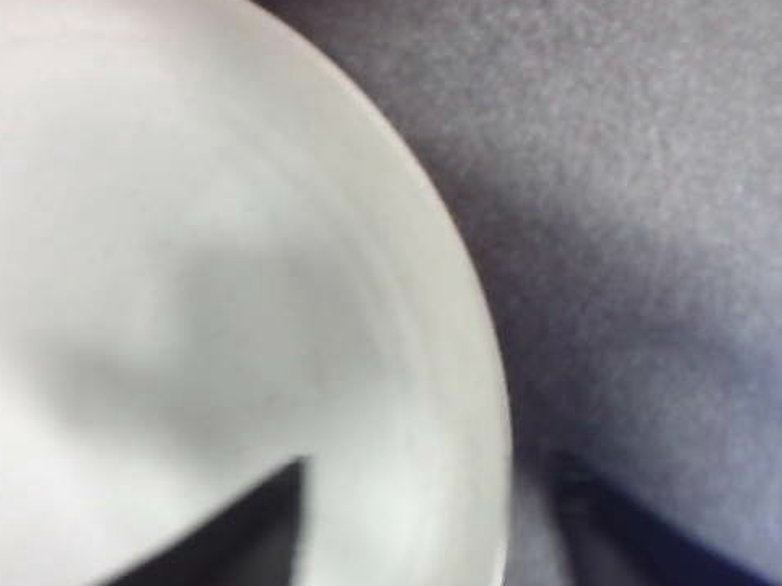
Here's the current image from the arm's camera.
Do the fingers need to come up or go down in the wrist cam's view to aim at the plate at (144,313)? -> up
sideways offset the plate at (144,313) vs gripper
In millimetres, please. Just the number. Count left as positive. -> +61
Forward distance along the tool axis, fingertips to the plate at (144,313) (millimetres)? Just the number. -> 34
